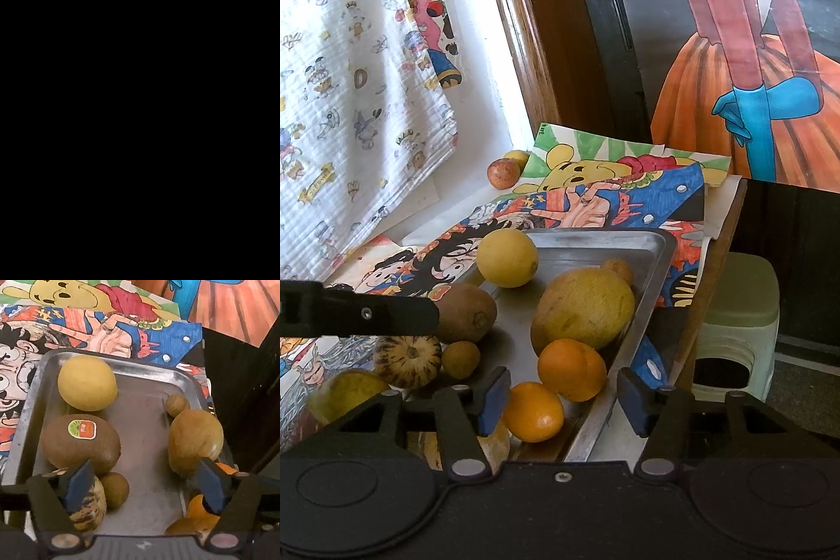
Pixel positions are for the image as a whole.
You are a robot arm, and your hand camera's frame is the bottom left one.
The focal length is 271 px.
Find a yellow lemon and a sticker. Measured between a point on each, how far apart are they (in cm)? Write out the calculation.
Yellow lemon: at (87, 383), depth ~ 25.3 cm
Sticker: at (83, 429), depth ~ 19.8 cm
Offset in the image plane ~ 3.8 cm
Depth offset = 25.3 - 19.8 = 5.5 cm
Total distance = sqrt(offset in the image plane**2 + depth offset**2) = sqrt(3.8**2 + 5.5**2) = 6.7 cm
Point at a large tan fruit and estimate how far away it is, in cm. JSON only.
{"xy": [196, 441], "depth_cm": 23.1}
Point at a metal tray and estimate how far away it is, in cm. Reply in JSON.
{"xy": [143, 377], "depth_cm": 35.3}
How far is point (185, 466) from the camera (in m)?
0.232
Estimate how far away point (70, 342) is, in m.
0.363
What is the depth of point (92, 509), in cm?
15.7
